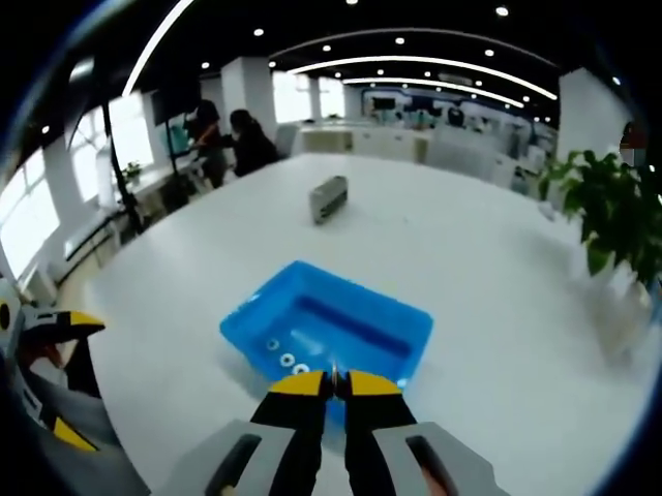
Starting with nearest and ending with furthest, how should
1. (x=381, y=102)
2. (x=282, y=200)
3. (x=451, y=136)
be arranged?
(x=282, y=200) → (x=451, y=136) → (x=381, y=102)

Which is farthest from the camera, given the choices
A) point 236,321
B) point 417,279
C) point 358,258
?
point 358,258

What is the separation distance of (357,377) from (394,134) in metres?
2.466

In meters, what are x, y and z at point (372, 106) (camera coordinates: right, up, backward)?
(0.797, 3.168, -3.599)

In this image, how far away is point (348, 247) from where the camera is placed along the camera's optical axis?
0.368 meters

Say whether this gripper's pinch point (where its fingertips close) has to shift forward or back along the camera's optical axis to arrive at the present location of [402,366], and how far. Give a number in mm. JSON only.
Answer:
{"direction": "forward", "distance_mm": 74}

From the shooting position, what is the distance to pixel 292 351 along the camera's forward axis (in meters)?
0.220

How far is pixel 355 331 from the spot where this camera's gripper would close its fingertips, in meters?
0.113

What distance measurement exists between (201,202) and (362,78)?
5.713 m

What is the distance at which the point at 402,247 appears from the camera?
14.28 inches

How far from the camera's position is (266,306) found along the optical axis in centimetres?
23.4

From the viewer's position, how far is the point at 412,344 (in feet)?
0.685

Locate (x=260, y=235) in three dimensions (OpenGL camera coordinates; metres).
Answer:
(-0.147, 0.054, -0.417)

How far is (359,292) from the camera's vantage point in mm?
220

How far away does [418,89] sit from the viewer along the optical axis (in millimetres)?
3614

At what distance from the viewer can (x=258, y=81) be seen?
2520mm

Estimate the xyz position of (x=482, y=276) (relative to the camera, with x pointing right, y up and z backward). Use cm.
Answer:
(24.0, -2.3, -29.4)

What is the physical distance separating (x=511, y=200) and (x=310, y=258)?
716 millimetres

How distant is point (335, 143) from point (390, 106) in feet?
5.559

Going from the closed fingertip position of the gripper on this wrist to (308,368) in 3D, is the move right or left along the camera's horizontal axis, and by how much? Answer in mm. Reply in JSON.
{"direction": "left", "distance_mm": 30}

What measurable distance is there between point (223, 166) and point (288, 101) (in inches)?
116.01

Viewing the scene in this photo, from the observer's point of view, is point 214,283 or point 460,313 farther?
point 214,283

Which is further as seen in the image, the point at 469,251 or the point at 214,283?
the point at 469,251

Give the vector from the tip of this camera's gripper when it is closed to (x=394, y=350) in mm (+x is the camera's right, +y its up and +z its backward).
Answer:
(61, -33, -89)

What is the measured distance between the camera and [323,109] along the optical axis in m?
4.527

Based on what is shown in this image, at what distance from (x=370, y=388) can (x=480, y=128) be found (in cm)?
550.8

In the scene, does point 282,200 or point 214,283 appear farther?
point 282,200
